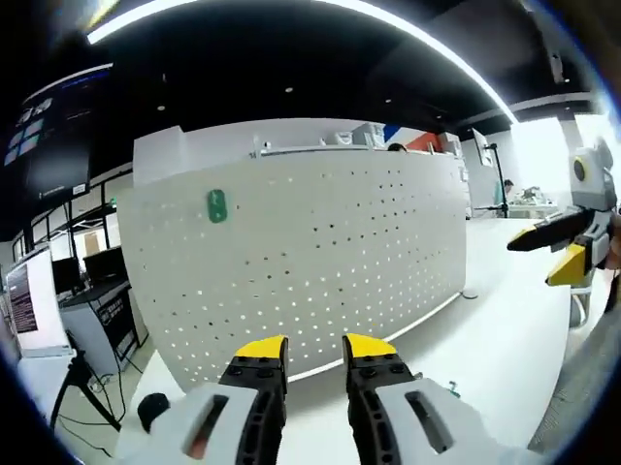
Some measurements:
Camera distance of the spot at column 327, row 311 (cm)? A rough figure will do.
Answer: 31 cm.
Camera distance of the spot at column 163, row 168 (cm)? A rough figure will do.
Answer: 209 cm.
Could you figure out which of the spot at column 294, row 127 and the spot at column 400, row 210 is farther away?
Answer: The spot at column 294, row 127.
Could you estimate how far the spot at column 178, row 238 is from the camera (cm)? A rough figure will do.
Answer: 23 cm.
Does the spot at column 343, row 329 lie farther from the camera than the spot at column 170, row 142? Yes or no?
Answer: No.
